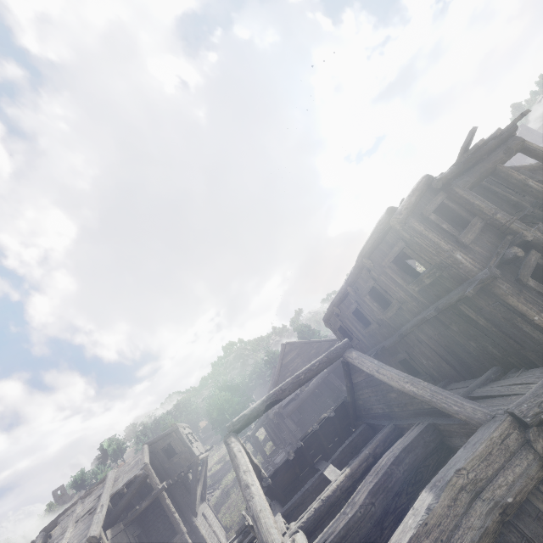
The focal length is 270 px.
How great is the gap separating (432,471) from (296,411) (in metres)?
22.9

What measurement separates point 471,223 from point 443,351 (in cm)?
431

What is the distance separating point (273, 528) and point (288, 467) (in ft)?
19.2

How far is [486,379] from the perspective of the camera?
23.6 feet

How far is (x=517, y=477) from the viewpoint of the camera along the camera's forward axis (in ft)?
14.2

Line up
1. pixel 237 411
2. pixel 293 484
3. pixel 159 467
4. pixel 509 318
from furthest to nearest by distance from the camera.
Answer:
1. pixel 237 411
2. pixel 159 467
3. pixel 293 484
4. pixel 509 318

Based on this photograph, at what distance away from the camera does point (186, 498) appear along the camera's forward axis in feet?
63.7

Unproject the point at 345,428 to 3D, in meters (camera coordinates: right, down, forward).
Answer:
(3.40, 7.21, 12.45)

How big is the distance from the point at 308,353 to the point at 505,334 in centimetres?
1798

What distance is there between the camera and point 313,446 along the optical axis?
1136 cm

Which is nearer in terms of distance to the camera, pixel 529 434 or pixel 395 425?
pixel 529 434

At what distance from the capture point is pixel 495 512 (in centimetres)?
411

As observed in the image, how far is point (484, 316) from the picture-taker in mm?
7387

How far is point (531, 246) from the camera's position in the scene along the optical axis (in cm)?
748

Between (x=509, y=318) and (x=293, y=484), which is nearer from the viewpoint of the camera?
(x=509, y=318)

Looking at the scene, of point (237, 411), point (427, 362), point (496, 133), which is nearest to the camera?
point (496, 133)

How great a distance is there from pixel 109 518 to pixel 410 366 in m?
19.1

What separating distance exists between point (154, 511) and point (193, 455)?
3712mm

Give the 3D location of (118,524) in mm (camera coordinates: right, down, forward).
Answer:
(-8747, 14466, 15508)

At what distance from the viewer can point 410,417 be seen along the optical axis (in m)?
7.80

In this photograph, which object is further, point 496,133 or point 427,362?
point 427,362

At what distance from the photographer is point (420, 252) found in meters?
7.90

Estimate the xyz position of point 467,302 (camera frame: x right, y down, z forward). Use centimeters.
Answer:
(544, 86, 755)
